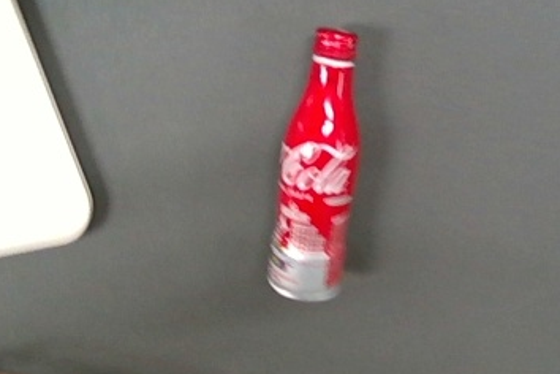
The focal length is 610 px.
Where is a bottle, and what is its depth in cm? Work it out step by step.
Position in the image: (320, 152)
Endpoints: (299, 298), (337, 30)
Size in the image = √((337 - 299)² + (298 - 30)²) = 271 px
Actual size ≈ 18.4 cm
Depth = focal length × actual size / size in the image = 610 × 18.4 / 271 = 41.4 cm
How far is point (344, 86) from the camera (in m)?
0.388
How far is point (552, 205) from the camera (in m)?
0.445
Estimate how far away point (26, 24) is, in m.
0.421
